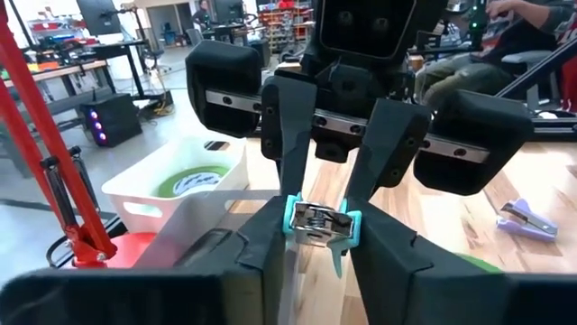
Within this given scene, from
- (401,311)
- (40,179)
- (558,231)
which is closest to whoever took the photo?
(401,311)

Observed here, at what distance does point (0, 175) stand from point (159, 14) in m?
3.12

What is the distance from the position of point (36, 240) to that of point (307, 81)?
2.50 metres

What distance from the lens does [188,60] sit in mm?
163

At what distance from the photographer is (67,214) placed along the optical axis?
263mm

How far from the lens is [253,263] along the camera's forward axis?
0.06 meters

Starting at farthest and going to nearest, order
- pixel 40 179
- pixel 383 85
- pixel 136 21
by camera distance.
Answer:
pixel 136 21, pixel 40 179, pixel 383 85

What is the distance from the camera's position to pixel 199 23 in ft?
15.17

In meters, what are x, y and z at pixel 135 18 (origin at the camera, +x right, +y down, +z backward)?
(-2.094, -1.978, -3.906)

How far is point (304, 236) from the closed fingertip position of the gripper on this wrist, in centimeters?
2.1

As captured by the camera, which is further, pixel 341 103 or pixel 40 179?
pixel 40 179

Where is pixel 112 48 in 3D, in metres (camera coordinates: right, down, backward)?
(-2.138, -1.397, -3.463)

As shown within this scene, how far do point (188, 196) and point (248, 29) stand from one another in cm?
471.9

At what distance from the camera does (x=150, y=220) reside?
37.0 cm

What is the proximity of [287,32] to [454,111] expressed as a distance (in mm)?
4688

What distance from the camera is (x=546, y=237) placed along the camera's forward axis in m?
0.34

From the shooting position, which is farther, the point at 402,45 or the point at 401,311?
the point at 402,45

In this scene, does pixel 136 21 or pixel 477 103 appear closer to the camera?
pixel 477 103

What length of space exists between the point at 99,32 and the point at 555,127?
13.552ft

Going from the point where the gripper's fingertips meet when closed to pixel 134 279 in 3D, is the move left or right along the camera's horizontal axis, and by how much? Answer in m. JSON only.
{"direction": "left", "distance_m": 0.029}

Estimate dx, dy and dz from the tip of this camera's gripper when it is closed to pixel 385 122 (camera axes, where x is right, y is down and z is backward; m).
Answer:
(0.038, -0.041, -0.037)

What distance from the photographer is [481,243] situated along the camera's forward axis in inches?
13.88

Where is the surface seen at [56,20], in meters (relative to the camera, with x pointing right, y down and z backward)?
(-2.889, -1.783, -3.561)

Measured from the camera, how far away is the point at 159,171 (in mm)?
484

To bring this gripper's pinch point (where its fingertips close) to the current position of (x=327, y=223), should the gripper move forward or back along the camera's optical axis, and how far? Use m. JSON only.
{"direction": "back", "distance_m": 0.022}

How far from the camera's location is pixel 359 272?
0.296 feet

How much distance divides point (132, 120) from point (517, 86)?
12.084 ft
